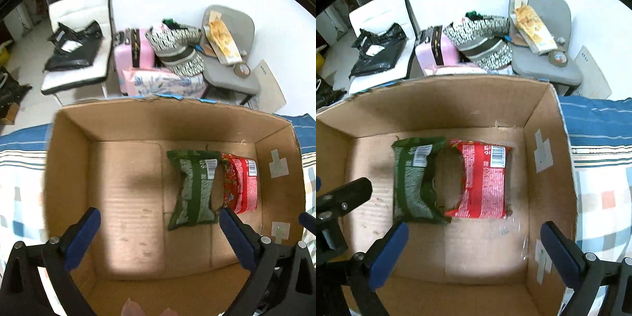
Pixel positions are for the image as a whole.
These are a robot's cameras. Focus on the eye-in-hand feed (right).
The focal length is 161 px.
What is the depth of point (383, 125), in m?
0.21
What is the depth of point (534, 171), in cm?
20.1
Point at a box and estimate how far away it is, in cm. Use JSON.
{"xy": [550, 166], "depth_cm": 15.5}
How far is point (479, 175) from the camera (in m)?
0.19
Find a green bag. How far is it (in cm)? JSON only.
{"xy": [414, 182], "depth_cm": 17.7}
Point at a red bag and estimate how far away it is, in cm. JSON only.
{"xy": [484, 182], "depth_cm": 18.9}
